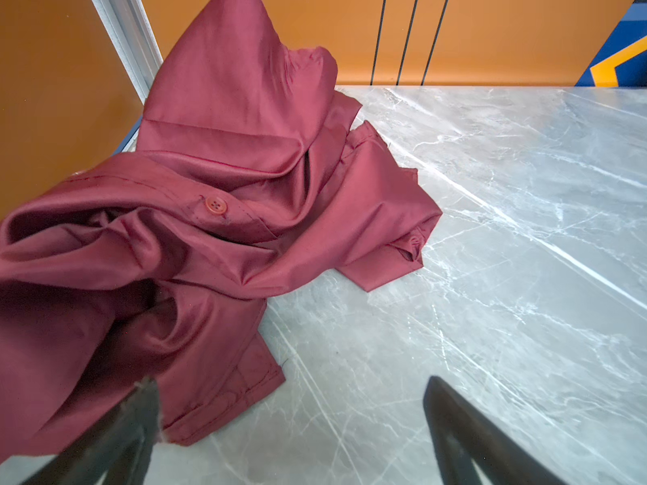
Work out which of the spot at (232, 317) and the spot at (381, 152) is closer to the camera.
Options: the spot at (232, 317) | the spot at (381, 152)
the spot at (232, 317)
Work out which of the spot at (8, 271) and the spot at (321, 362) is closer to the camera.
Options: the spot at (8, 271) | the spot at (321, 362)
the spot at (8, 271)
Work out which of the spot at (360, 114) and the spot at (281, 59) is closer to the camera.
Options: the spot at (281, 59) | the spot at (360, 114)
the spot at (281, 59)
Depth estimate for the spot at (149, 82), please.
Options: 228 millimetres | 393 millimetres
393 millimetres
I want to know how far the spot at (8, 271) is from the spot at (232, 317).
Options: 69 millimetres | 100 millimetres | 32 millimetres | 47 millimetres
100 millimetres
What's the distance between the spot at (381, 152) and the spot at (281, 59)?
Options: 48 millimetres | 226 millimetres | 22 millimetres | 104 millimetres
104 millimetres
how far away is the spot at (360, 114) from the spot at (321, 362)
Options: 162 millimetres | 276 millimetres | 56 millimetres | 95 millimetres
276 millimetres
